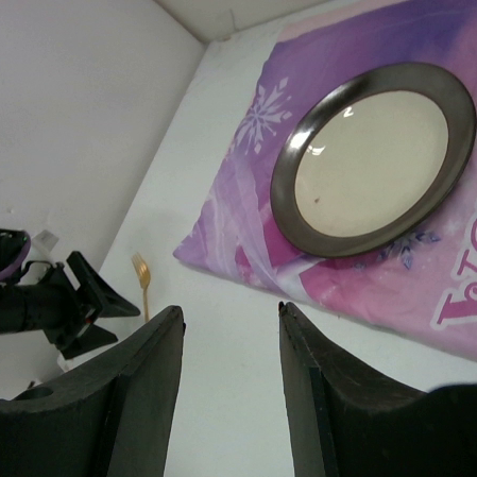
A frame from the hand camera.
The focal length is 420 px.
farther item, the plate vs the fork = The fork.
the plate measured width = 21.8 centimeters.
